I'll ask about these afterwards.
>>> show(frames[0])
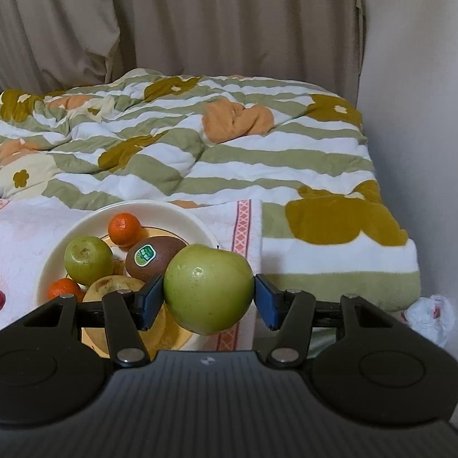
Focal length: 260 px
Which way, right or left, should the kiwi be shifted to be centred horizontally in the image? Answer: Right.
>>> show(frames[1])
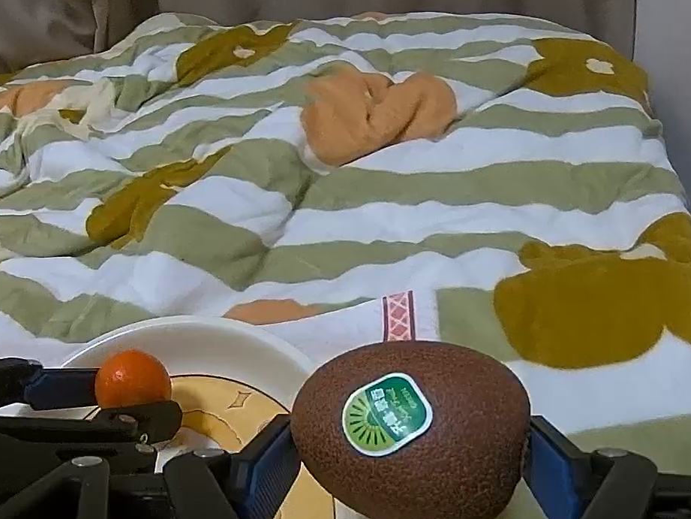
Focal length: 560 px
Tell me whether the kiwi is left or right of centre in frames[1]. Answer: Right.
